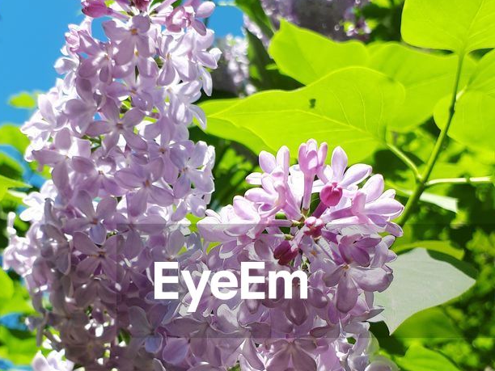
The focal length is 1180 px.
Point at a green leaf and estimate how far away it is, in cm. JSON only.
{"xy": [314, 113], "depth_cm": 34.0}
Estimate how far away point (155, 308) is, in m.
0.312
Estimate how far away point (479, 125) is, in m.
0.354
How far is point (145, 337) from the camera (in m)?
0.313
